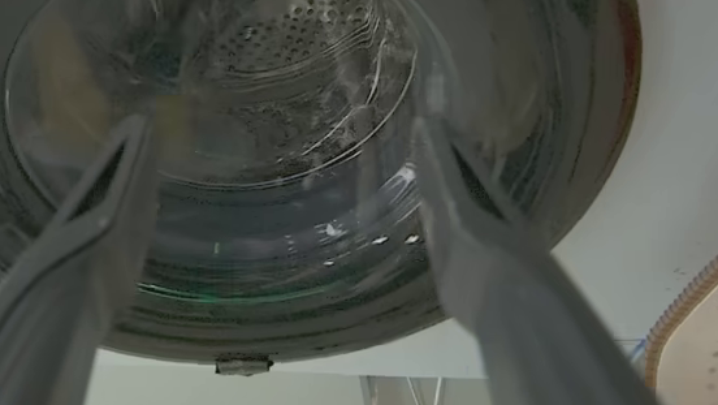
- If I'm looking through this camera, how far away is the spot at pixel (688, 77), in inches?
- Roughly 18.4 in.
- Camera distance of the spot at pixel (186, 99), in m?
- Roughly 0.459 m.
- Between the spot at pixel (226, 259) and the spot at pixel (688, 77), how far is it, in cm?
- Roughly 37.7 cm.
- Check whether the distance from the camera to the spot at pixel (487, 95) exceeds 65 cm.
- No.
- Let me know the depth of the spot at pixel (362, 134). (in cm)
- Roughly 49.7 cm.
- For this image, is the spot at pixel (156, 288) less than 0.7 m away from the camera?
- Yes.
